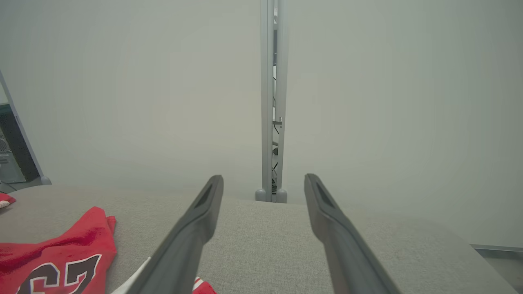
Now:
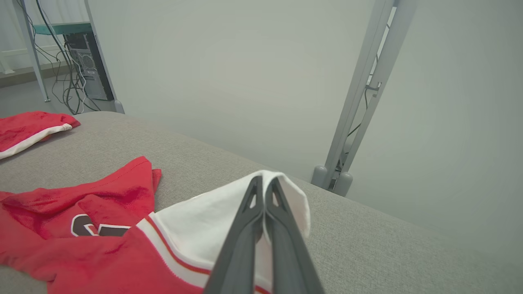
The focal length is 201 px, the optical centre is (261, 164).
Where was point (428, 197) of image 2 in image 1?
[342, 189]
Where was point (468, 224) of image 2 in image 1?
[375, 201]
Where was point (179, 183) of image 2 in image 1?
[134, 223]
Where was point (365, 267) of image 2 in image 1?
[292, 236]
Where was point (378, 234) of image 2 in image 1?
[300, 216]
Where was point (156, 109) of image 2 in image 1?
[91, 176]
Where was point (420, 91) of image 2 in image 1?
[308, 117]
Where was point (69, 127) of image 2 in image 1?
[6, 203]
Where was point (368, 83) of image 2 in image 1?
[274, 118]
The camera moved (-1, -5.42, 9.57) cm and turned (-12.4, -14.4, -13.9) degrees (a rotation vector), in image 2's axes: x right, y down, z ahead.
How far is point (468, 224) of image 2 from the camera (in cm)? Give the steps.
Same point in image 1: (375, 201)
Lens distortion: too large to triangulate
Depth by eye ≈ 49.3 cm
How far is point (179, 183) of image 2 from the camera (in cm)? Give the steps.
Same point in image 1: (134, 223)
Lens distortion: small
With the camera's turn undone = (134, 223) rotated by (12.4, 14.4, 13.9) degrees = (194, 152)
Parallax in y = 152 − 183 = -31 px
Pixels from centre = 152 − 164 = -12 px
Depth = (focal length × move down − pixels from centre × move ahead) / parallax = (201 × (-5.42) − (-12) × 9.57) / (-31) = (-1089.42 − (-114.84)) / (-31) = -974.58 / (-31) = 31.4 cm
